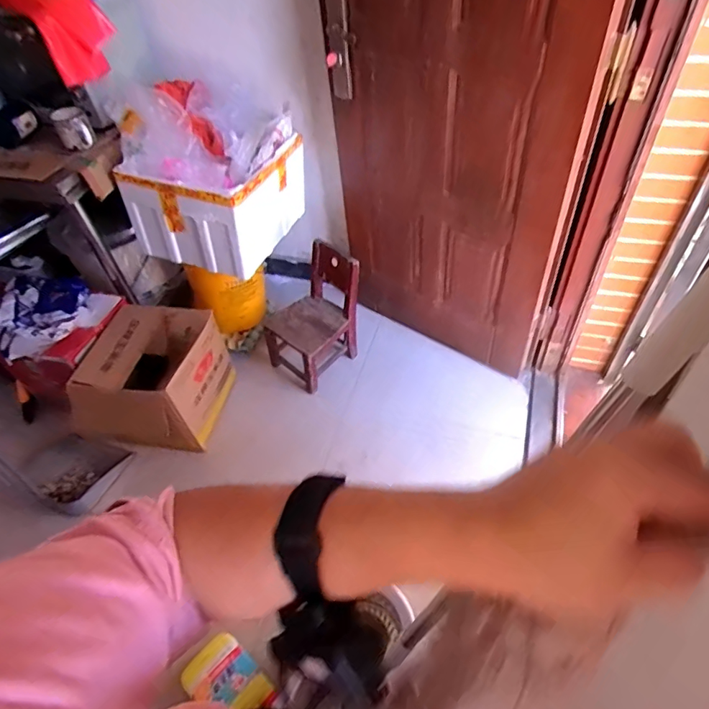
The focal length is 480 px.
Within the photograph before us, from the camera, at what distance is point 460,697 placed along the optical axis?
0.24m

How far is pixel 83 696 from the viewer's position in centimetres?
19.3

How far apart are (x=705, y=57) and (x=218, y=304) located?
1511 millimetres

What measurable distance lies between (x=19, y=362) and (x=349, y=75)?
1264 mm

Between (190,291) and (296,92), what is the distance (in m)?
0.81

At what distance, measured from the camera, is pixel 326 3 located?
4.077ft

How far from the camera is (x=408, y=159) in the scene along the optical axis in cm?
139.0

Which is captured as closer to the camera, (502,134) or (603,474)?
(603,474)

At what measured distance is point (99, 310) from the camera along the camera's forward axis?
1.54 meters

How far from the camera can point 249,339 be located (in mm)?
1870

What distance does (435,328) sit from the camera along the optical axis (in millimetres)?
1819

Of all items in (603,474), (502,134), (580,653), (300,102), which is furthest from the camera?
(300,102)

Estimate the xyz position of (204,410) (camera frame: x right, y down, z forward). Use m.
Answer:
(-0.496, 0.184, 1.588)

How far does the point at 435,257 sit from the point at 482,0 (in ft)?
2.25

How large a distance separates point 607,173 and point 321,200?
3.595 feet

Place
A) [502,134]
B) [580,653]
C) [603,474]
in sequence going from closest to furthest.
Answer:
[603,474], [580,653], [502,134]

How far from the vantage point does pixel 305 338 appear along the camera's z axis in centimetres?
163.3

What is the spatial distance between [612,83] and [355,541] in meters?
1.14

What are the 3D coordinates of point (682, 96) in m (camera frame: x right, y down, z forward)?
(0.729, -0.573, 1.066)

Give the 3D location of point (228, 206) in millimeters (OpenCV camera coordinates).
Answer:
(-354, -414, 1345)

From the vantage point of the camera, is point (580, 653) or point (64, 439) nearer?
point (580, 653)

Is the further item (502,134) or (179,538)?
(502,134)

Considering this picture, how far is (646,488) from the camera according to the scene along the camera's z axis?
0.656ft
